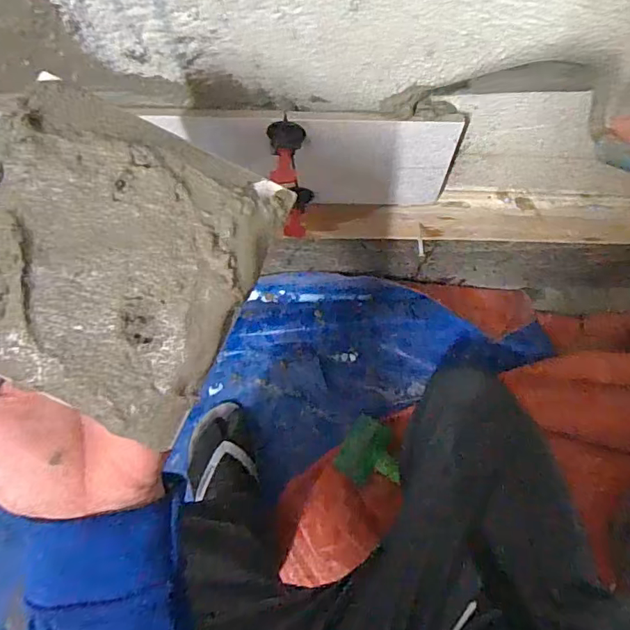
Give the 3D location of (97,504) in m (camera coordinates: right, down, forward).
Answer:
(-0.109, 0.093, 0.284)

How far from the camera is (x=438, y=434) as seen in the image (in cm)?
60.8

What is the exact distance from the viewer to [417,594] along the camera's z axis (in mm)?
497

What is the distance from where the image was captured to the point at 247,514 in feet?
2.667

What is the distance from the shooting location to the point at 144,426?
26.3 centimetres

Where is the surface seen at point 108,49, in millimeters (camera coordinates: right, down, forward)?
(-149, -197, 353)

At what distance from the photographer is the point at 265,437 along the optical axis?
0.857 meters

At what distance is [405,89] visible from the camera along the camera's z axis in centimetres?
37.0

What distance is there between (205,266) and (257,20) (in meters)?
0.187

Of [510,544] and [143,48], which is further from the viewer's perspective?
[510,544]

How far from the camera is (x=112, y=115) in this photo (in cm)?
25.9

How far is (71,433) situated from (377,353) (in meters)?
0.652

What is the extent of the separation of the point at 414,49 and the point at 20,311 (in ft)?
0.971

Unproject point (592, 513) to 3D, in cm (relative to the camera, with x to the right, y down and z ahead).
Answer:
(45.7, 31.4, 81.0)

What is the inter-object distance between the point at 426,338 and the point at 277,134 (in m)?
0.547

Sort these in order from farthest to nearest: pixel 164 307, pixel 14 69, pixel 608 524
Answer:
1. pixel 608 524
2. pixel 14 69
3. pixel 164 307

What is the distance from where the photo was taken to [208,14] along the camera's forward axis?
0.315 meters

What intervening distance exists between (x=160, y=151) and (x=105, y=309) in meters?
0.083

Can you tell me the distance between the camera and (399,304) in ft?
2.852

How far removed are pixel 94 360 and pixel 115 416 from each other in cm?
2.9

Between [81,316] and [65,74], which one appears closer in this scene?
[81,316]

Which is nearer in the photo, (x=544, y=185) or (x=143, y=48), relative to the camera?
(x=143, y=48)

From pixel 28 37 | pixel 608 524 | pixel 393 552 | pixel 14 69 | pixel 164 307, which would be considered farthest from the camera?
pixel 608 524
